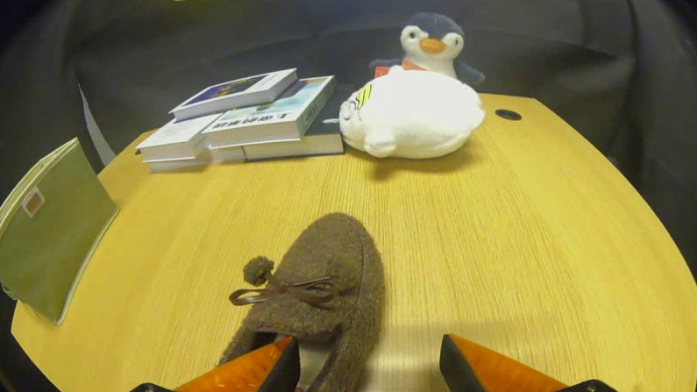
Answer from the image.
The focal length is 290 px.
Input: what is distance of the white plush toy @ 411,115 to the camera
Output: Close to 32.9 centimeters.
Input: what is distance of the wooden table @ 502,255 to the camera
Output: Close to 23.0 centimeters.
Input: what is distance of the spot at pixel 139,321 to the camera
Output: Close to 22.3 centimeters.
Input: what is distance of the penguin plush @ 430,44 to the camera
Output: Close to 37.4 centimeters.
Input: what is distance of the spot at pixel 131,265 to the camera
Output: Close to 29.5 centimeters.
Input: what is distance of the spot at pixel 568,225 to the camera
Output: Close to 24.1 centimeters.
